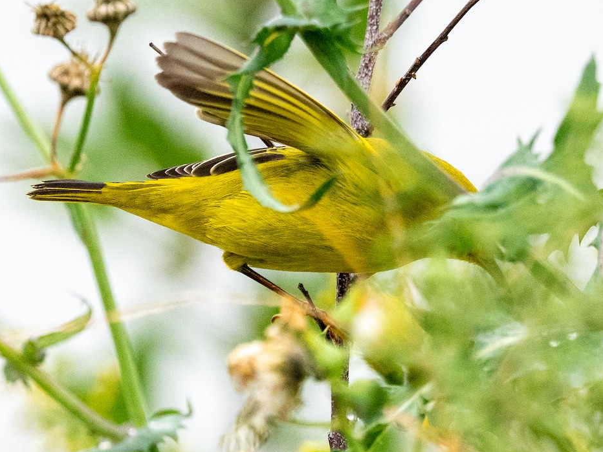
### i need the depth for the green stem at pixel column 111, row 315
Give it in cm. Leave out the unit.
26.9

